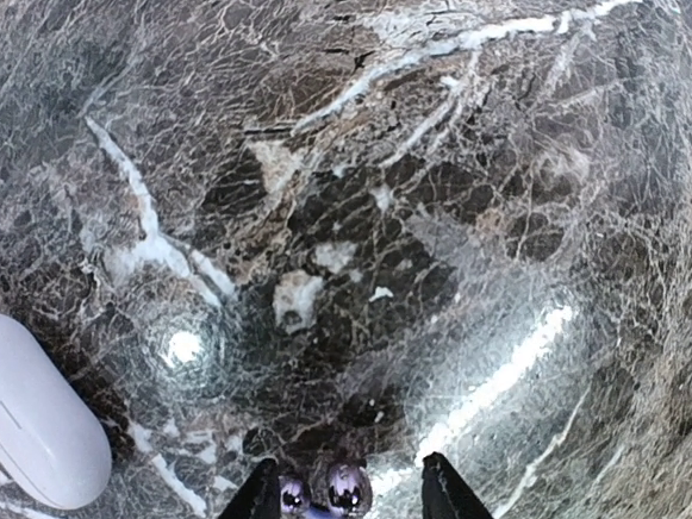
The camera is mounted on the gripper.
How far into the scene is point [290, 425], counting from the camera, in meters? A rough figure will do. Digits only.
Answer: 0.11
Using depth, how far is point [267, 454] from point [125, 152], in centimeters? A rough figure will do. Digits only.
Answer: 10
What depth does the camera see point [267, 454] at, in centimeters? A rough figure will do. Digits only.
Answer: 11
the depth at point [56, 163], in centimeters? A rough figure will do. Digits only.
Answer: 10
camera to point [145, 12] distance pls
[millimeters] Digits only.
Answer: 100
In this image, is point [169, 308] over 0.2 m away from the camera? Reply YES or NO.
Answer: NO
